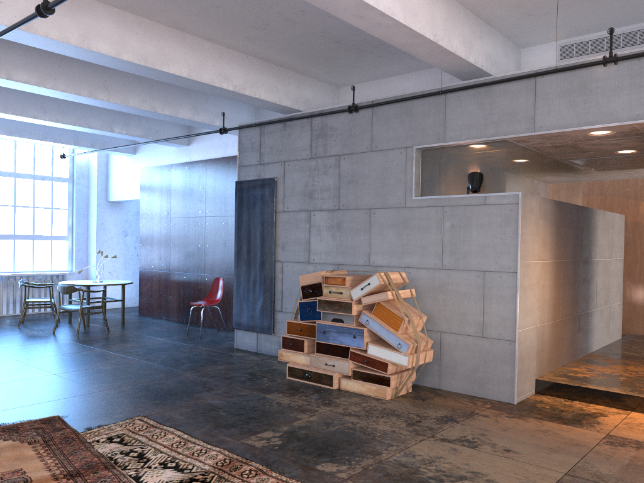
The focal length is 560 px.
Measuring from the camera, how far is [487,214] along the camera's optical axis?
19.1 feet

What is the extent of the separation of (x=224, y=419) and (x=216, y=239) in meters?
5.75

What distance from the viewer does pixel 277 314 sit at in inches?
308

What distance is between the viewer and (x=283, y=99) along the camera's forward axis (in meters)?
7.57

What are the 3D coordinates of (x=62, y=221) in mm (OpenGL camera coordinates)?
(-6425, 726, -12637)

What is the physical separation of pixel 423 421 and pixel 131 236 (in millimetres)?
10400

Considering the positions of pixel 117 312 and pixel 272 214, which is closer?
pixel 272 214

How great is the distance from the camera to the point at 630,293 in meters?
9.45

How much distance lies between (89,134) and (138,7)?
6.45m

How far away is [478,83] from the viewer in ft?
19.0

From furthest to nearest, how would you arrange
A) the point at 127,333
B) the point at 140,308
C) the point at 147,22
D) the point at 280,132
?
the point at 140,308
the point at 127,333
the point at 280,132
the point at 147,22

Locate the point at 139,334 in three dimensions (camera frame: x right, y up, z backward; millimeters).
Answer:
(-3506, -1373, -9491)

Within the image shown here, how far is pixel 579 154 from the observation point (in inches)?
262

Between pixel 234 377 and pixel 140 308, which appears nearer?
pixel 234 377

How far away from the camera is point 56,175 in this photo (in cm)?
1251

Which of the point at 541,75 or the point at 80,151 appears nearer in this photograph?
the point at 541,75

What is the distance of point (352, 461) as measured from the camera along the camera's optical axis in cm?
406

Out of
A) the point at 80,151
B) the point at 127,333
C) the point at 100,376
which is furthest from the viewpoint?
the point at 80,151

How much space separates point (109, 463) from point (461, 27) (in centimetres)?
492

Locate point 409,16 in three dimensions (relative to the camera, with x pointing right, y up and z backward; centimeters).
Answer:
(54, 204, -479)

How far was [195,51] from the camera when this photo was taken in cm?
647

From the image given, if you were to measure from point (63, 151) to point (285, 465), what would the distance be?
33.8ft

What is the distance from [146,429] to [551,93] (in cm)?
480
